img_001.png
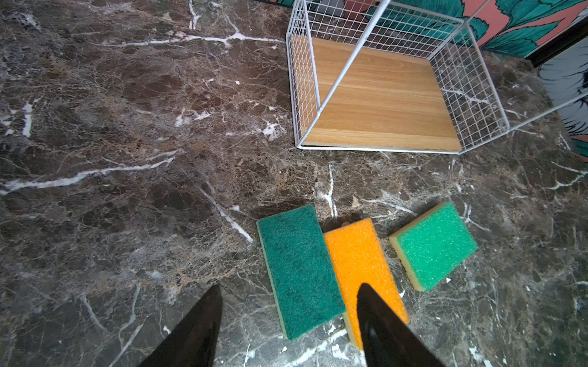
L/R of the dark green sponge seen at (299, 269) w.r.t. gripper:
right
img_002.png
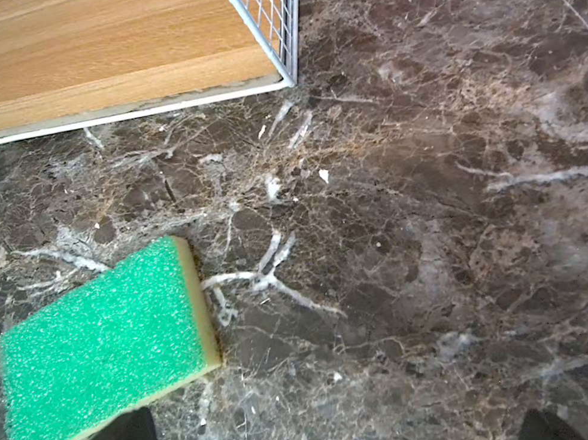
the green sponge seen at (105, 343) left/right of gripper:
left
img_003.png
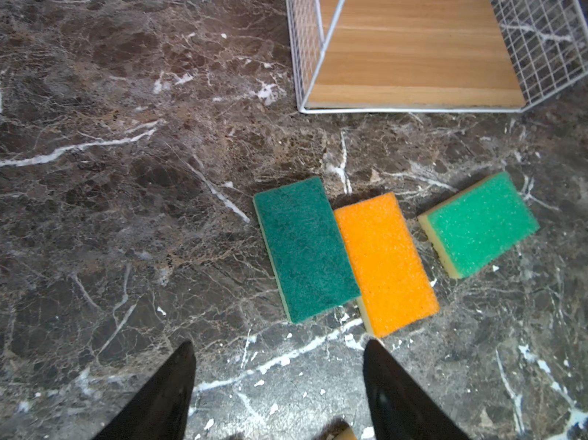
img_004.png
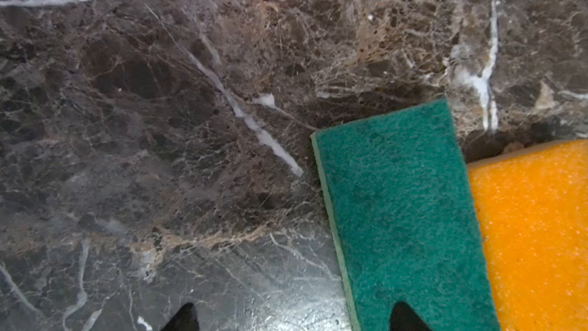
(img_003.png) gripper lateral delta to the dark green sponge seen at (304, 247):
28 mm right
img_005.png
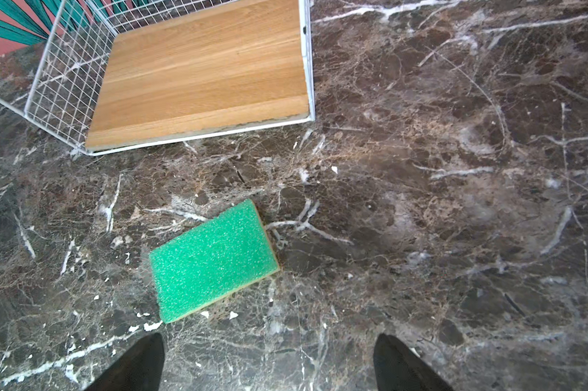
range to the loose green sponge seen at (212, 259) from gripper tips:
143 mm
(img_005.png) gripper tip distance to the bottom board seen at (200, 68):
319 mm
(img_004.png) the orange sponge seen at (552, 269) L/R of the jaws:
right
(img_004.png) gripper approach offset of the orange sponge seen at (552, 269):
46 mm
